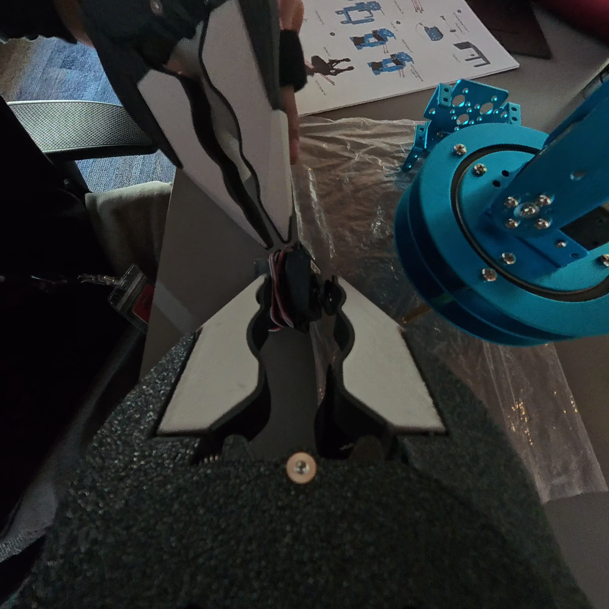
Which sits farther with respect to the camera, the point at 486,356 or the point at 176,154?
the point at 486,356

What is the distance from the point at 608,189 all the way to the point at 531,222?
0.023 metres

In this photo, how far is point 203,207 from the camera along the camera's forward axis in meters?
0.193

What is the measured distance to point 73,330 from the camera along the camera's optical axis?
0.257 metres

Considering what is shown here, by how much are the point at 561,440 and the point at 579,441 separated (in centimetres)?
1.2

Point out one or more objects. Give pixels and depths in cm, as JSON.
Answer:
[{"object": "printed sheet", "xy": [395, 49], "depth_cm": 27.7}, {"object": "small black servo motor", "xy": [301, 293], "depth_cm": 14.1}]

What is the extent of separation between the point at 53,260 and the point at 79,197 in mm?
150

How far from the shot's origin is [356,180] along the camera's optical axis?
216 mm

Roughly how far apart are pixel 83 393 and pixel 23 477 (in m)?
0.084

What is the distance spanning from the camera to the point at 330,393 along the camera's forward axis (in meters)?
0.159

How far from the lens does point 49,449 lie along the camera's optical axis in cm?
25.9

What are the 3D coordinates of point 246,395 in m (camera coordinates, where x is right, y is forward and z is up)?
(-0.016, 0.070, -0.025)

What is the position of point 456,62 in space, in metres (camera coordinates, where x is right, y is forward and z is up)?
(0.168, 0.282, 0.267)

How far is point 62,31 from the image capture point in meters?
0.204

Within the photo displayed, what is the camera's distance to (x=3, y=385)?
0.207 m

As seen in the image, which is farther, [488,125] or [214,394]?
[488,125]

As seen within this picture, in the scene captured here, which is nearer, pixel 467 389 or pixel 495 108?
pixel 467 389

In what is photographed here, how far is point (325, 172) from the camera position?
216 millimetres
